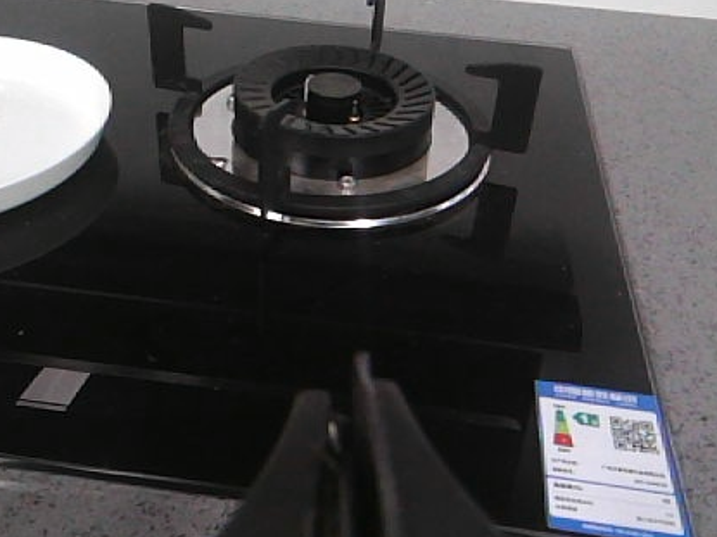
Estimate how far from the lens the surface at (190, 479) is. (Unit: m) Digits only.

0.290

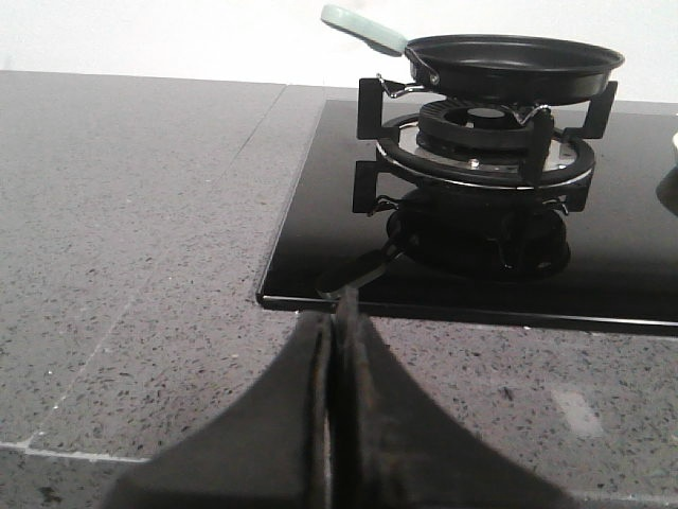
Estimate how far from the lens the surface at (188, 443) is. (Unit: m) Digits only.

0.065

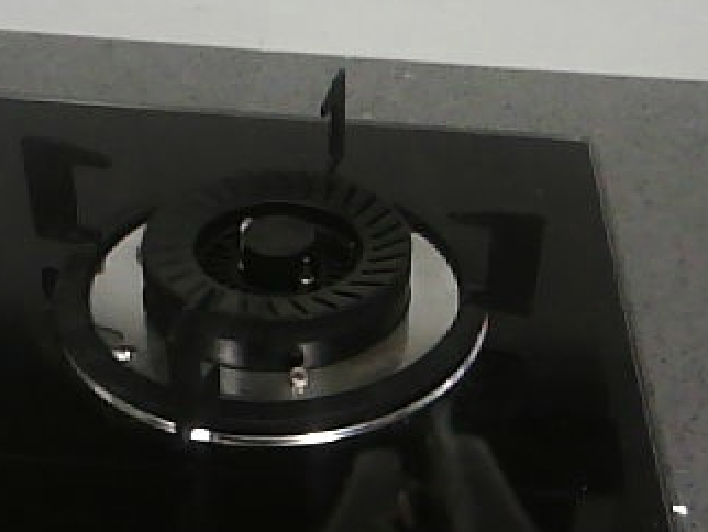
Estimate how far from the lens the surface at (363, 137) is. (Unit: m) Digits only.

0.594

